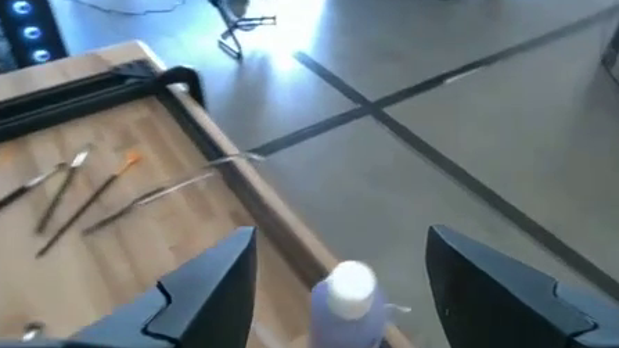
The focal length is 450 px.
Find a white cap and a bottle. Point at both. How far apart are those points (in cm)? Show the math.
White cap: at (353, 279), depth ~ 26.8 cm
Bottle: at (346, 330), depth ~ 26.9 cm
Offset in the image plane ~ 3.1 cm
Depth offset = 26.9 - 26.8 = 0.1 cm
Total distance = sqrt(offset in the image plane**2 + depth offset**2) = sqrt(3.1**2 + 0.1**2) = 3.1 cm
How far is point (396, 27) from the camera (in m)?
2.757
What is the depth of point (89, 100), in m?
0.643
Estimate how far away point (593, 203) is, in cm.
172.1
